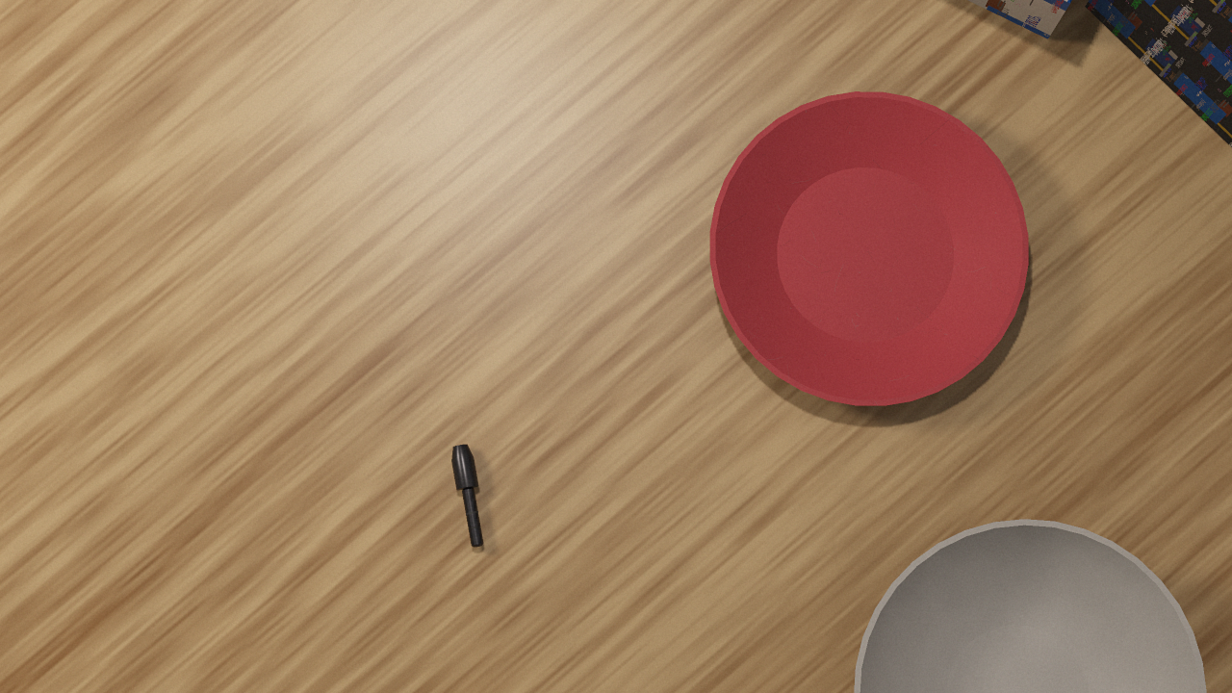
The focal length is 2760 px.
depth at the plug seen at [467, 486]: 1.39 m
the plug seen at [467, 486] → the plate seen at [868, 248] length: 0.24 m
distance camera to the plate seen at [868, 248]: 1.41 m
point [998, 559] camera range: 1.37 m
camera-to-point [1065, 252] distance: 1.42 m
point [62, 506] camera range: 1.40 m
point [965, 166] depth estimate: 1.41 m
